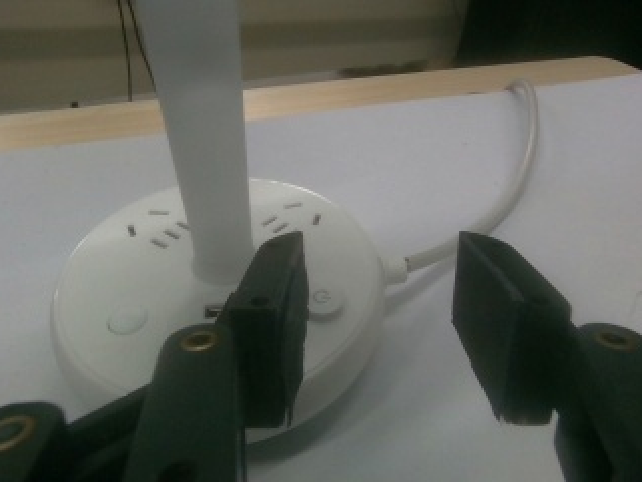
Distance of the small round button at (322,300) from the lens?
It's roughly 14.6 centimeters from the lens.
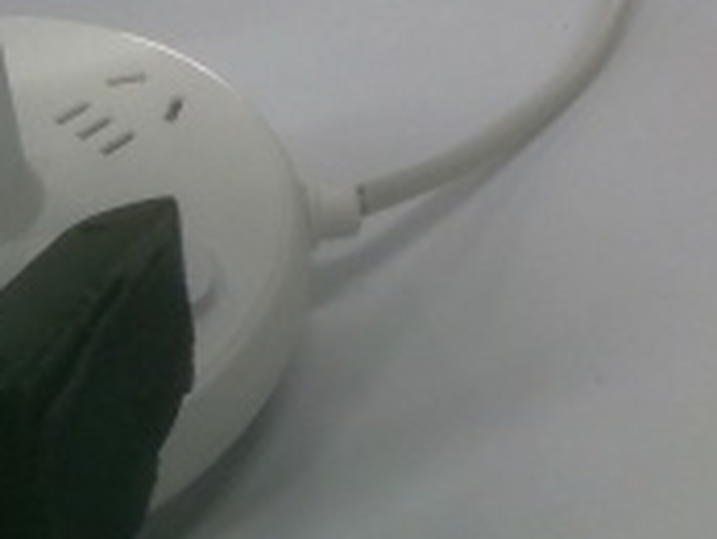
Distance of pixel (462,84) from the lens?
It's roughly 24.1 centimeters from the lens.
